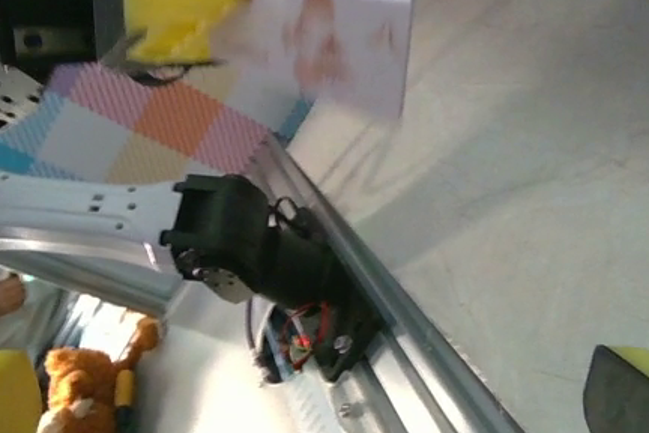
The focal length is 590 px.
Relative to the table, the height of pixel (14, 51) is three hundred one millimetres.
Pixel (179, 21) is two hundred sixty-seven millimetres above the table.
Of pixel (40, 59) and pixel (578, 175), pixel (40, 59) is higher.
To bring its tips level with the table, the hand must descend two hundred thirty-six millimetres.
